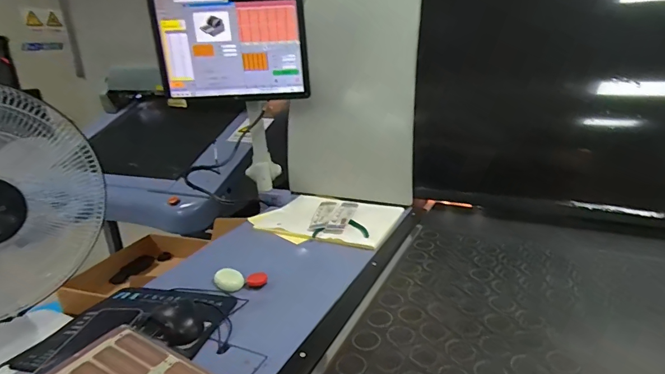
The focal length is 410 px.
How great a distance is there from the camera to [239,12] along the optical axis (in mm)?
1035

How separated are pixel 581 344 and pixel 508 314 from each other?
4.37 inches

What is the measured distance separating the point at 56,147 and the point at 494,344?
119.9 cm

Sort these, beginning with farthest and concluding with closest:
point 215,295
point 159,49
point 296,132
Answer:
point 296,132 > point 159,49 > point 215,295

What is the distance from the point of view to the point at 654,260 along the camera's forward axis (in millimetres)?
782

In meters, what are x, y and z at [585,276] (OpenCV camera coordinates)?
(0.486, 0.171, 0.749)

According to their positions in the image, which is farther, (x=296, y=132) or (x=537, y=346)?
(x=296, y=132)

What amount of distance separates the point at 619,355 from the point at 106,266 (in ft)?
4.78

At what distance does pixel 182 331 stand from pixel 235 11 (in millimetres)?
786

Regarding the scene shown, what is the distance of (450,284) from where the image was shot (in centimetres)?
73.7

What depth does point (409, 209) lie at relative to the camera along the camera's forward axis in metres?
1.12

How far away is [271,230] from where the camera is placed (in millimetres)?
1014

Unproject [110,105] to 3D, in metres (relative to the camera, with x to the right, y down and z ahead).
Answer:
(-1.278, -0.474, 2.476)

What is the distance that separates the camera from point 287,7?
40.69 inches

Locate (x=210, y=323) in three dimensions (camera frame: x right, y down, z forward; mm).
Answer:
(-192, 216, 665)

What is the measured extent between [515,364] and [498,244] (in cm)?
38.9

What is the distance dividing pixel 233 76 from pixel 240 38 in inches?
3.93

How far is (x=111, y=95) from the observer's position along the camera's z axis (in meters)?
2.37

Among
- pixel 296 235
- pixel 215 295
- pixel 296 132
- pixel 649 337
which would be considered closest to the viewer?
pixel 649 337

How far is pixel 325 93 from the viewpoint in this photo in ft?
4.16

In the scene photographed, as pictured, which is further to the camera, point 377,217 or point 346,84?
point 346,84

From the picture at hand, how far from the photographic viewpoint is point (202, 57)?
1086mm

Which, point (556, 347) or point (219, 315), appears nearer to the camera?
point (556, 347)
